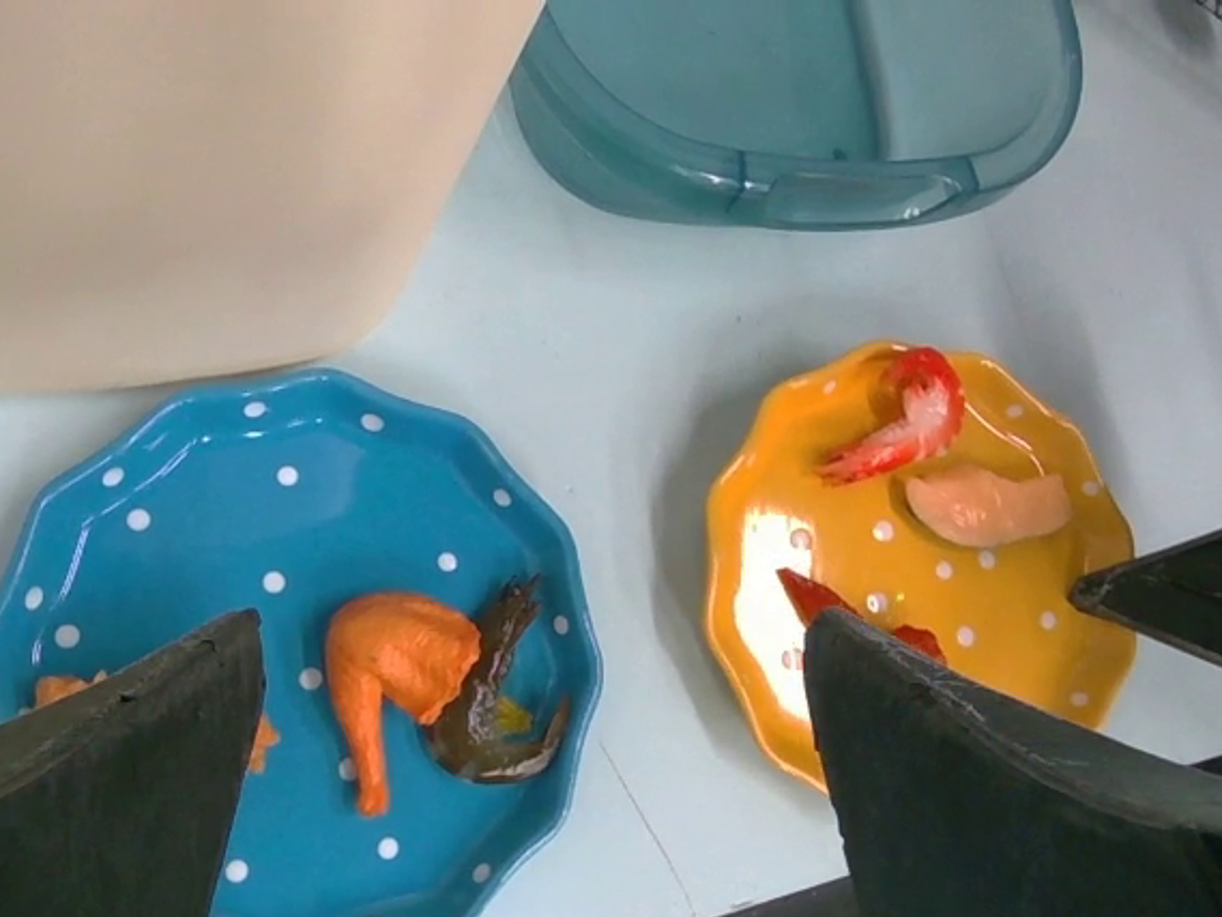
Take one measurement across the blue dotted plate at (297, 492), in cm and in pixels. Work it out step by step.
Real size ~ 19.2 cm
Edges: (114, 442), (501, 880)
Apparent size = sqrt((501 - 114)**2 + (880 - 442)**2) = 584 px
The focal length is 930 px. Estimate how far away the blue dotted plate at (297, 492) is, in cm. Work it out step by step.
Distance = focal length * real size / apparent size = 930 * 19.2 / 584 = 30.6 cm
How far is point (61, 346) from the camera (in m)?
0.26
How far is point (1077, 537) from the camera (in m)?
0.40
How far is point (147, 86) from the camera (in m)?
0.15
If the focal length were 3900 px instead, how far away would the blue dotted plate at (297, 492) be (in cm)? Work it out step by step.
Distance = focal length * real size / apparent size = 3900 * 19.2 / 584 = 128.2 cm
